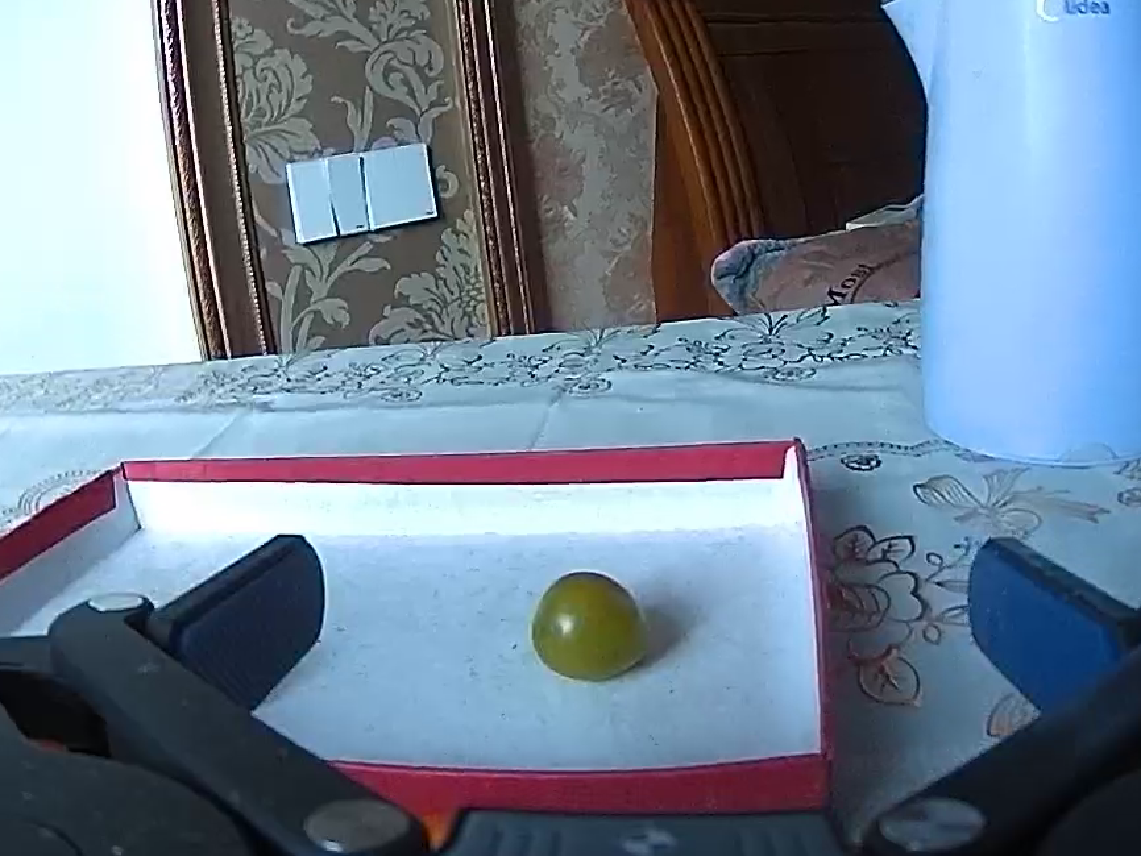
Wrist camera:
Prompt: A scan reads the image's pixels row by row starting from the top. Which does it reach first, the green fruit at (590, 627) or the electric kettle at (1071, 210)?
Response: The electric kettle

Prompt: Scanning the image like a line of English text, which would you come to first, the green fruit at (590, 627) or the electric kettle at (1071, 210)?
Response: The green fruit

Prompt: A tool is carried from the green fruit at (590, 627) straight over to the electric kettle at (1071, 210). Does it head right or left in the picture?
Response: Right

Prompt: If you slide a card upward over the picture from the bottom, which of the electric kettle at (1071, 210) or the green fruit at (590, 627) disappears later?
Response: The electric kettle

